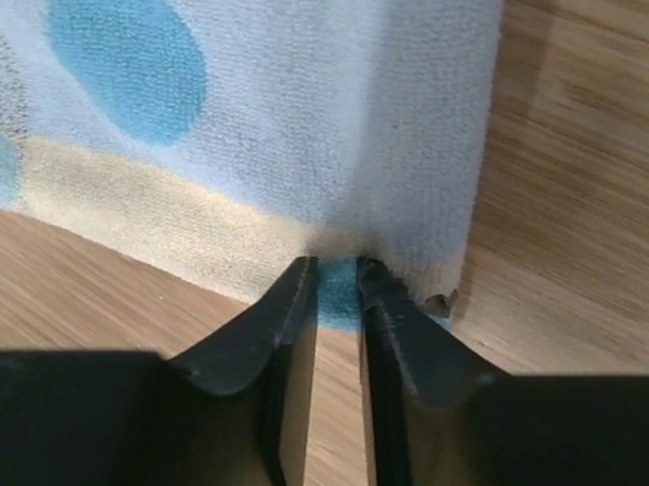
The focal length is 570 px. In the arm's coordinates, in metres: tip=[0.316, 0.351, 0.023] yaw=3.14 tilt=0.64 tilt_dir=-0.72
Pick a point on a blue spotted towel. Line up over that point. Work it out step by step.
Blue spotted towel: at (206, 63)
Spot straight below the gripper: (335, 269)
Offset right in the image: about -0.034 m
Offset up in the image: about 0.051 m
Image right, in the arm's axes = (cos(yaw), sin(yaw)) = (cos(3.14), sin(3.14)) = (-1.000, 0.002)
Image up, in the arm's axes = (-sin(yaw), cos(yaw)) = (-0.002, -1.000)
Move = offset right * image right + offset up * image up = -0.034 * (-1.000, 0.002) + 0.051 * (-0.002, -1.000) = (0.034, -0.051) m
Goal = tip + move = (0.316, 0.351) + (0.034, -0.051) = (0.350, 0.300) m
Length of the move = sqrt(0.034^2 + (-0.051)^2) = 0.061 m
Lined up to begin with (within 0.02 m)? 0.061 >= 0.02, so no
